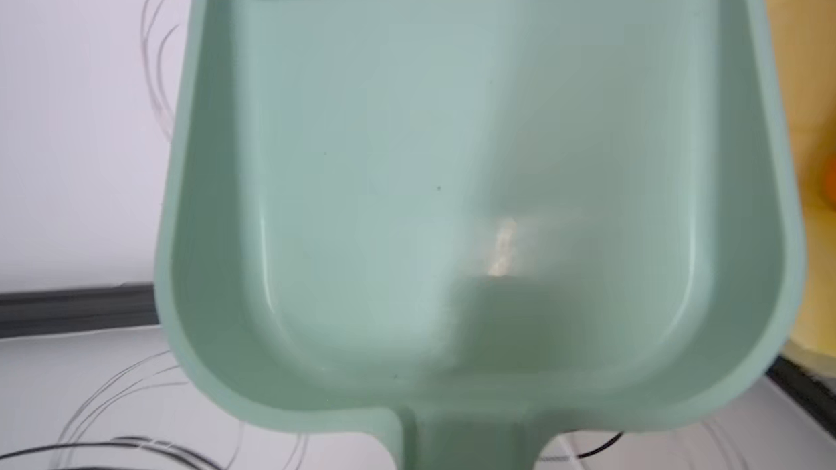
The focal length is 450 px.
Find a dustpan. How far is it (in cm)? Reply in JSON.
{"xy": [458, 187], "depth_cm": 12.9}
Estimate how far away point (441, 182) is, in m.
0.129
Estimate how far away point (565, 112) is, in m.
0.127
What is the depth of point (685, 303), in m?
0.120
